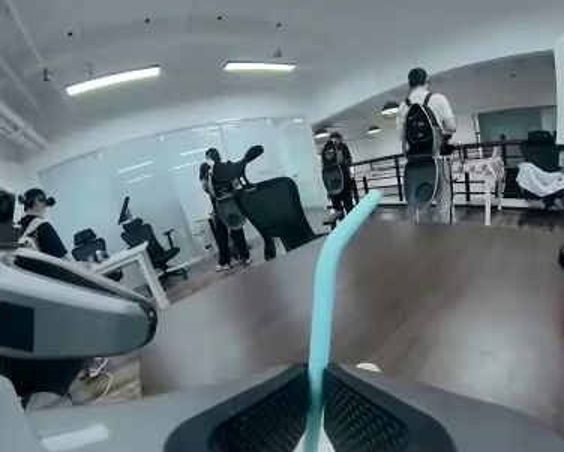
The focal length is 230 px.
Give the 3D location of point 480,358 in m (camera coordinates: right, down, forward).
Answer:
(0.197, 0.130, 0.150)

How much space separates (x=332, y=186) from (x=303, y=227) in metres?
2.128

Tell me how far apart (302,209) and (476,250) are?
1047 millimetres

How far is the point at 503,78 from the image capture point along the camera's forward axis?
227.4cm

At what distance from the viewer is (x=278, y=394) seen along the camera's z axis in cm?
7.4

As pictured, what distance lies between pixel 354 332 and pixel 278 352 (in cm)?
10.3

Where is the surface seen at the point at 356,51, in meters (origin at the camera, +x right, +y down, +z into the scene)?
(1.177, -3.139, 3.460)

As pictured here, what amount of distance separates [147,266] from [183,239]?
6.741 feet

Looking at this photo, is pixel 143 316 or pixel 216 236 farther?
pixel 216 236

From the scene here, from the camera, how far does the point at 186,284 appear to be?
302.0 centimetres

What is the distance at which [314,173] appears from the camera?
507.3 centimetres

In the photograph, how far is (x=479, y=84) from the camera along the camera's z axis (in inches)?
103.35

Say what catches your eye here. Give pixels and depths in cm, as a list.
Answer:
- teal straw [327, 299]: 9.9 cm

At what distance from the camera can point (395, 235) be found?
57.2 centimetres

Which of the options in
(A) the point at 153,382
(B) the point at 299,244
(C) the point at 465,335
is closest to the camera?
(C) the point at 465,335

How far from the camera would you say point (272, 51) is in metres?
3.861

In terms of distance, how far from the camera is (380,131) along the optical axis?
4663mm

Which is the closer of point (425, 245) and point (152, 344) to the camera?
point (152, 344)
